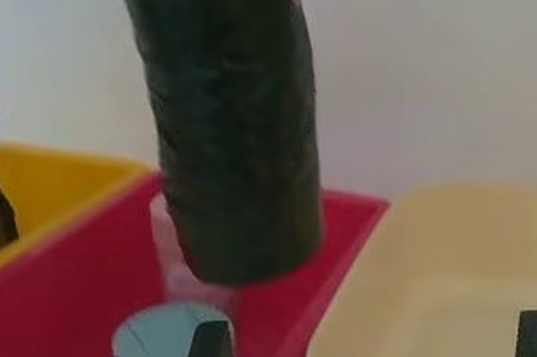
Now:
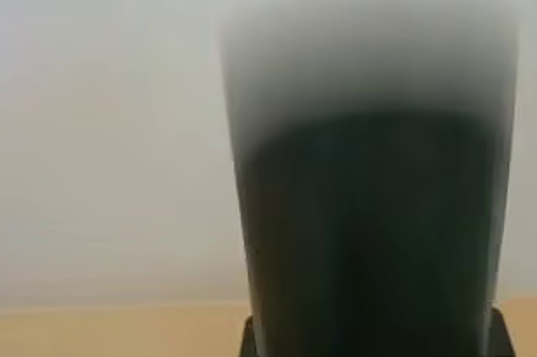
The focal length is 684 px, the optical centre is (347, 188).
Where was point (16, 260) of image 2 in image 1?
[499, 168]
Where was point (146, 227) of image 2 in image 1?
out of view
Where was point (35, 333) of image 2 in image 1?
[530, 206]
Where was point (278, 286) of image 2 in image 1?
on the gripper
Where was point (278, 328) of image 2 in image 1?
on the gripper
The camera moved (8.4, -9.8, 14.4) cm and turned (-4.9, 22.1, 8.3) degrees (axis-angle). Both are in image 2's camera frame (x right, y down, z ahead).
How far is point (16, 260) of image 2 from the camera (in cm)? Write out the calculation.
Same point in image 1: (499, 168)
Lens distortion: small
Without the rotation = (499, 168) rotated by (4.9, -22.1, -8.3) degrees = (224, 107)
Shift in x = 224 - 16 = 208 px
Pixels from centre = 224 - 347 = -123 px
Depth = (focal length * move right - pixels from centre * move ahead) / shift = (684 * 8.4 - (-123) * 14.4) / 208 = (5745.6 - (-1771.2)) / 208 = 7516.8 / 208 = 36.1 cm
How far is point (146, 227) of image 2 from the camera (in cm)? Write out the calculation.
Same point in image 1: out of view, so can't triangulate
Estimated depth ~ 35.5 cm
